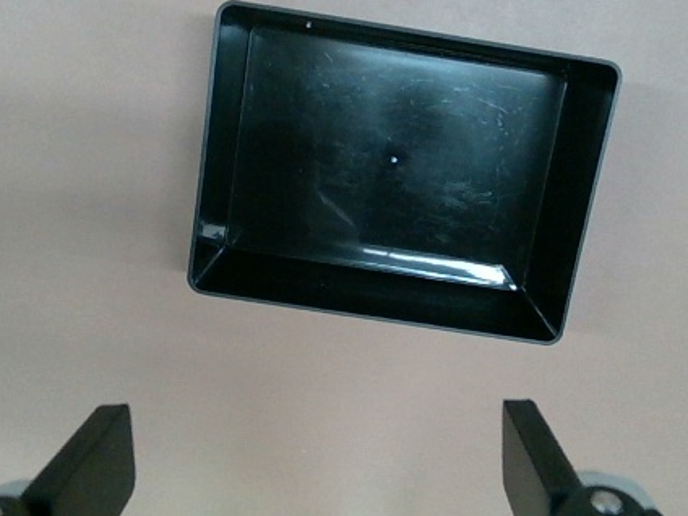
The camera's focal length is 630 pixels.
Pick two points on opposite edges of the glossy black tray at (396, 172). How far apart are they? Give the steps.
Physical span: about 32.8 cm
Opposite edges: (205, 144), (588, 204)
Span in pixels = sqrt((588 - 205)^2 + (204 - 144)^2) = 388 px
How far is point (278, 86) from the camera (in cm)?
59.0
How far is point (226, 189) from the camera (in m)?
0.597
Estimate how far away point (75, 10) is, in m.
0.584
